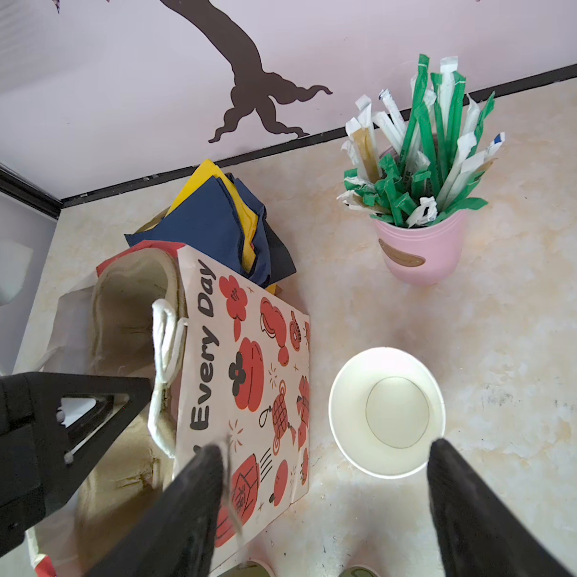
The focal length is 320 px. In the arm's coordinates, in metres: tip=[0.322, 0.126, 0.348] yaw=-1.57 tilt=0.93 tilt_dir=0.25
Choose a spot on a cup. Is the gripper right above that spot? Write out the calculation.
Cup: at (386, 407)
Going straight down, the gripper lands at: (402, 435)
Offset right in the picture ≈ -0.013 m
Offset up in the picture ≈ 0.024 m
Picture right, in the arm's axes = (cos(yaw), sin(yaw)) = (cos(-1.57), sin(-1.57)) = (0.001, -1.000)
Picture up, in the arm's axes = (-sin(yaw), cos(yaw)) = (1.000, 0.001)
Move = offset right × picture right + offset up × picture up = -0.013 × (0.001, -1.000) + 0.024 × (1.000, 0.001) = (0.024, 0.013) m
Target = tip + move = (0.322, 0.126) + (0.024, 0.013) = (0.346, 0.139) m
Length of the move = √(0.024² + 0.013²) = 0.027 m
Lined up (within 0.02 m)? 0.027 ≥ 0.02, so no
